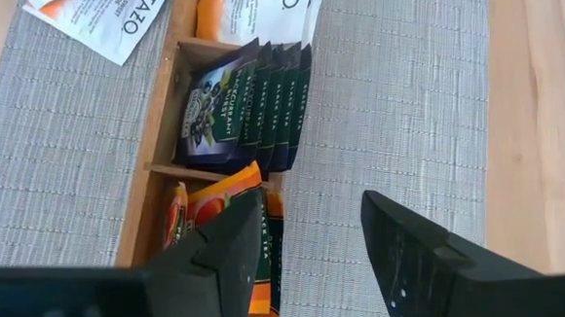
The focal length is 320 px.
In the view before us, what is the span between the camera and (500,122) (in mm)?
252

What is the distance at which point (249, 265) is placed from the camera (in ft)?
0.317

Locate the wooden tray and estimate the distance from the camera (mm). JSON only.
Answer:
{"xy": [157, 130], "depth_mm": 175}

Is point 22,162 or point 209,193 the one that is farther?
point 22,162

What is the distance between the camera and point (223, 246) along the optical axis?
69 millimetres

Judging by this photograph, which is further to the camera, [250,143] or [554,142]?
[554,142]

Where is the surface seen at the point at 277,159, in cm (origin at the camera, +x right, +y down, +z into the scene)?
(-0.3, 0.1, 16.1)

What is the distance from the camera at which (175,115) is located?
0.193 m

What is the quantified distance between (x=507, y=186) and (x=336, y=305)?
15.9cm

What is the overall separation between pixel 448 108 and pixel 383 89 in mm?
54

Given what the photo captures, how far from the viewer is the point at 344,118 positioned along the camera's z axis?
0.785 feet

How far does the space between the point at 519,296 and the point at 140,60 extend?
0.806 feet

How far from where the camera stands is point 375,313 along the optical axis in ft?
0.719

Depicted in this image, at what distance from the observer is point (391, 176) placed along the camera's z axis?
23.6 cm

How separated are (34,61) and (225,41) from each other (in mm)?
143

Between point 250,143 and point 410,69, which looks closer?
point 250,143

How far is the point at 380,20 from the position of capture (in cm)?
25.5

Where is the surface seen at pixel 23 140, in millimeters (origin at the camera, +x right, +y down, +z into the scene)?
(-176, -12, 211)
